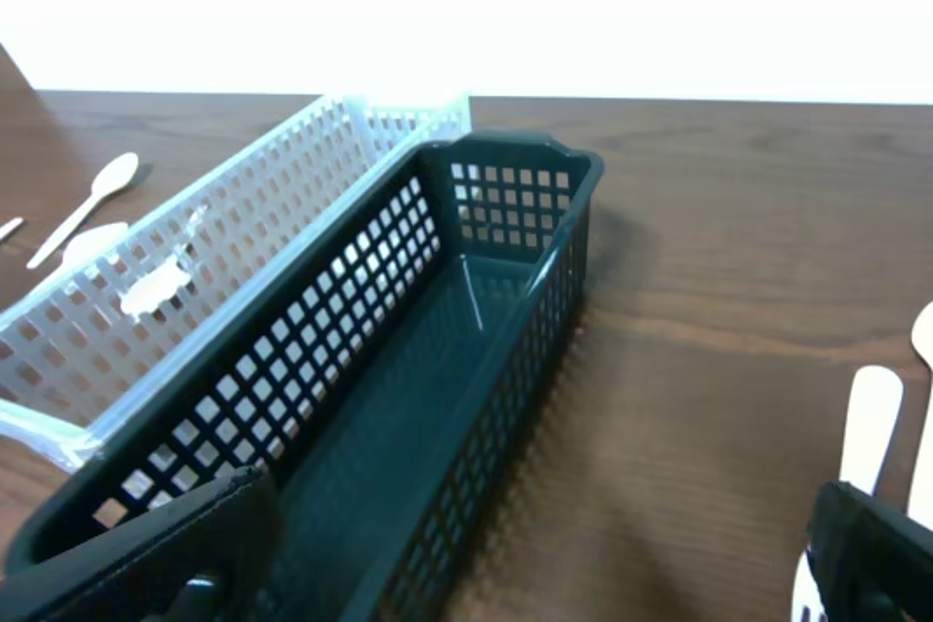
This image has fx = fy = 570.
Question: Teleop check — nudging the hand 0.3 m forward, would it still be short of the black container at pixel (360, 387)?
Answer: no

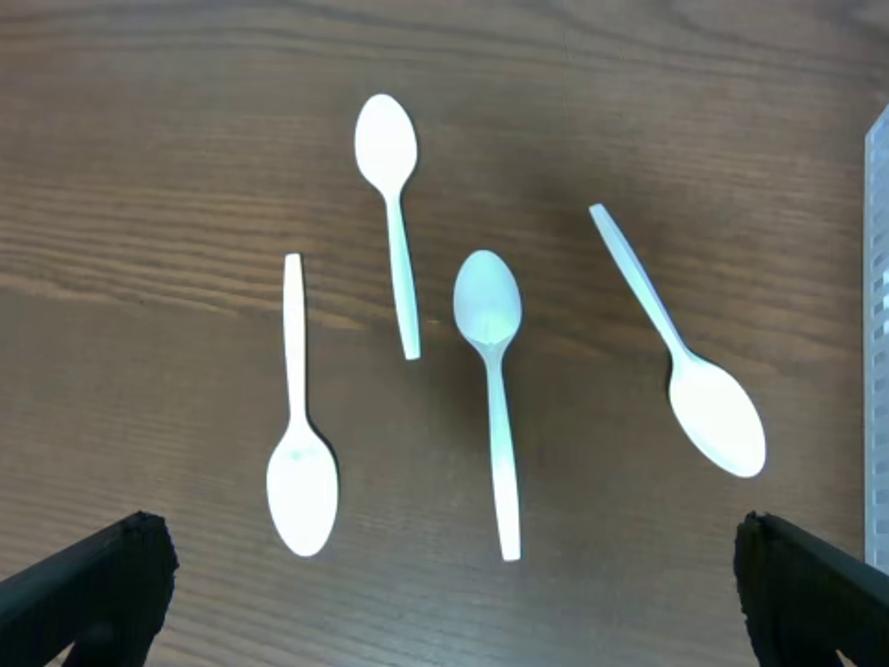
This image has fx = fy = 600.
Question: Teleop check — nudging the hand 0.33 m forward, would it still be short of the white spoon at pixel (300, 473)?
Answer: no

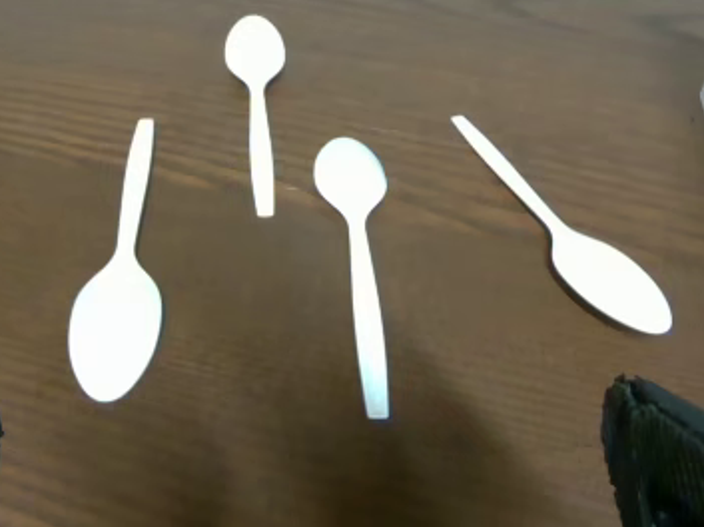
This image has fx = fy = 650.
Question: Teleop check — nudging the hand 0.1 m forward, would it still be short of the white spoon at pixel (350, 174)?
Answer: yes

